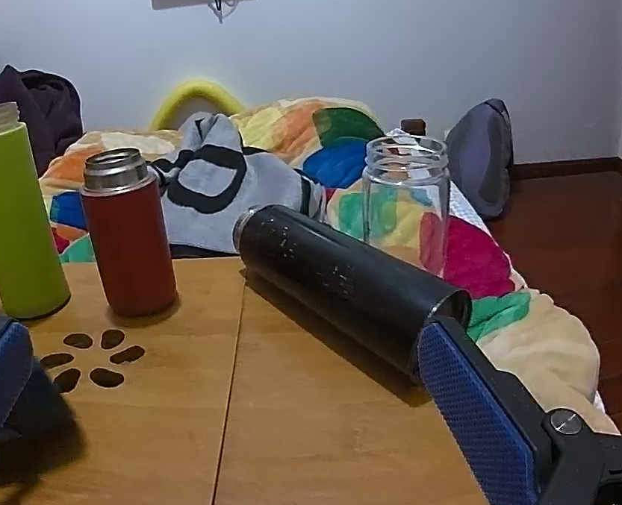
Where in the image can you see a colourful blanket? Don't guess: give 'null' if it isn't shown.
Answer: (307, 148)
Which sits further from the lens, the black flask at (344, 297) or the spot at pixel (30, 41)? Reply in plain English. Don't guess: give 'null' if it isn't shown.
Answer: The spot at pixel (30, 41) is more distant.
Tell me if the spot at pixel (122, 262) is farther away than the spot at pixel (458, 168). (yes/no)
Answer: no
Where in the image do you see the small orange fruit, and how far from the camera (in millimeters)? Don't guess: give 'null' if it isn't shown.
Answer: null
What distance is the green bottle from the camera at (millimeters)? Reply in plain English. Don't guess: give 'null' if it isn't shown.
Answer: 309 mm or so.
